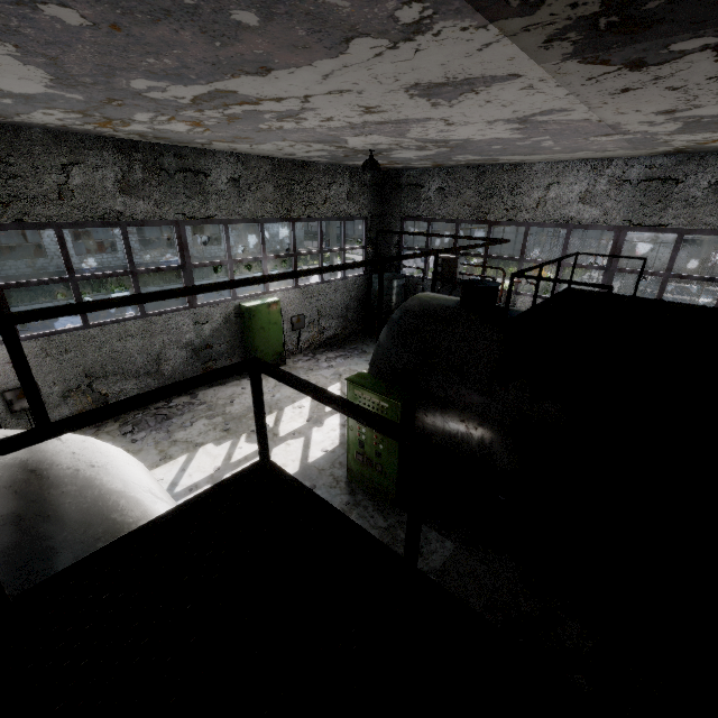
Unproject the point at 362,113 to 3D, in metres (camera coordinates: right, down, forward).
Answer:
(0.06, -3.95, 5.79)

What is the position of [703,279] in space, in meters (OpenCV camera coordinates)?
(9.44, -2.17, 9.83)

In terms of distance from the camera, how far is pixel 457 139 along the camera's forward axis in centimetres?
790

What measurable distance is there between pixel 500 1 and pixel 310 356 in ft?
40.3

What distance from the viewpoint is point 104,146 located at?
324 inches

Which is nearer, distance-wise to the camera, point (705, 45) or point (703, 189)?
point (705, 45)

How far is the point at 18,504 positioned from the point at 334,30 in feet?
14.4

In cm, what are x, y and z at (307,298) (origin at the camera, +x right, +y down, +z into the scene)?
(-201, -236, 1410)

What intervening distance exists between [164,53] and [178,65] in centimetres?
34

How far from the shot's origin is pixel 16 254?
1048 inches

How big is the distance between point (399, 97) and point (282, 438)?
7.55 metres

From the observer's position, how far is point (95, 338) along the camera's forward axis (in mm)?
9141

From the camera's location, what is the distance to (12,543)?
2172mm

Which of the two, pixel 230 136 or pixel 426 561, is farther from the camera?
pixel 230 136

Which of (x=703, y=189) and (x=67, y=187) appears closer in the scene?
(x=67, y=187)

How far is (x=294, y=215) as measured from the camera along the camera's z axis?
12.6 metres

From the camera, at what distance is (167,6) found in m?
2.69

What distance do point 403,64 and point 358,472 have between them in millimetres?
6680

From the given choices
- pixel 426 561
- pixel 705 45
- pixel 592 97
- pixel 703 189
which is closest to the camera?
pixel 705 45

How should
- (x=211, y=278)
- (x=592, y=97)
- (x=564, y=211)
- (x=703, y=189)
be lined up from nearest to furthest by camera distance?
(x=592, y=97) < (x=703, y=189) < (x=564, y=211) < (x=211, y=278)

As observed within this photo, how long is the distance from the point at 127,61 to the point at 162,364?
8259mm

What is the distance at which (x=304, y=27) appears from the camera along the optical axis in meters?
2.98

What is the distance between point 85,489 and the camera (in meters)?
2.86
